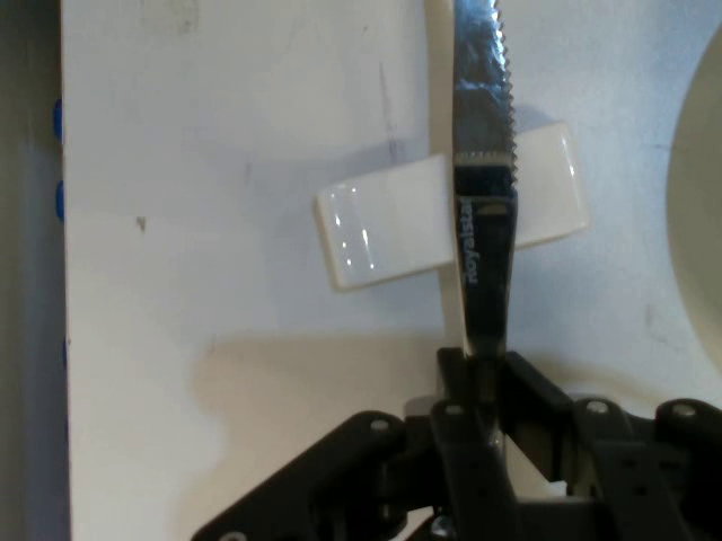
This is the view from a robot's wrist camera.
Operator: How far from the camera would you say the knife at x=484, y=169 is? (Unit: millimeters) Leave out the unit.
Robot: 173
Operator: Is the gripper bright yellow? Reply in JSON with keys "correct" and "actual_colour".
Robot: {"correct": false, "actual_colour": "black"}
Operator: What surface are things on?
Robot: A white, slightly marked tabletop
Operator: Next, the distance between the knife at x=484, y=169 and the spot at pixel x=204, y=346. (Unit: millimeters) Leave out the unit.
Robot: 104
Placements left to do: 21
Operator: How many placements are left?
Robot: 21 placements
Operator: Tell me the distance from the viewpoint to the spot at pixel x=562, y=232. (Unit: millimeters) Leave out the unit.
Robot: 188
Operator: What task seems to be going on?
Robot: Picking up or placing a knife
